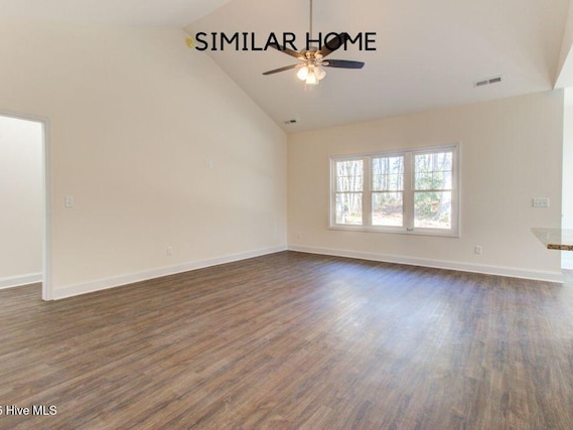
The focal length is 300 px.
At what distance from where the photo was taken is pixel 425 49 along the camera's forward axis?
13.7 ft

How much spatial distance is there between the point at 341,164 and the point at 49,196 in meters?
5.12

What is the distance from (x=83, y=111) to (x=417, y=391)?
15.3ft

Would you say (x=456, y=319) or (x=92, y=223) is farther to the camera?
(x=92, y=223)

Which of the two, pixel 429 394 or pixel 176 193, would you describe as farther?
pixel 176 193

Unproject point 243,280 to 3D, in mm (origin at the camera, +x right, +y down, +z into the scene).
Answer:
(-658, 993, 4499)

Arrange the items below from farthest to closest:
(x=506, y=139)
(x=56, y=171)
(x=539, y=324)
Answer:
(x=506, y=139) → (x=56, y=171) → (x=539, y=324)

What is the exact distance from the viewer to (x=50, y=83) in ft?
11.6

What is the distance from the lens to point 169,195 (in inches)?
191

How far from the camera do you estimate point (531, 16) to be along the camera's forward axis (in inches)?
134

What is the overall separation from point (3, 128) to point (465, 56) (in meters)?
6.47

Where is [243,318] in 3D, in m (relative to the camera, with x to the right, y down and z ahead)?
(-0.44, 1.06, 3.02)

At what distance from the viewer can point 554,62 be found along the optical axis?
3.89 meters

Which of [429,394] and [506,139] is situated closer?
[429,394]

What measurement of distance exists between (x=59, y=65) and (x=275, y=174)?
4297mm

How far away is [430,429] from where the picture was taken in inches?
61.0

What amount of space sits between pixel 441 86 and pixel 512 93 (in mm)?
1014

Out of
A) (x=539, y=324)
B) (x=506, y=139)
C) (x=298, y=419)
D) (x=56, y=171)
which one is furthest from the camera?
(x=506, y=139)

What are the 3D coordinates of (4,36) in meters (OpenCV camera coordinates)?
(-3.04, -1.92, 3.19)

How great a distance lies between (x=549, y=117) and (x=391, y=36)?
2634 mm

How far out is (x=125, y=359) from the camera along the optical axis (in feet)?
7.36

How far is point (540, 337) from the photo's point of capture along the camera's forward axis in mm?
2600

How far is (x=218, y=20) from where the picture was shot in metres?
4.62
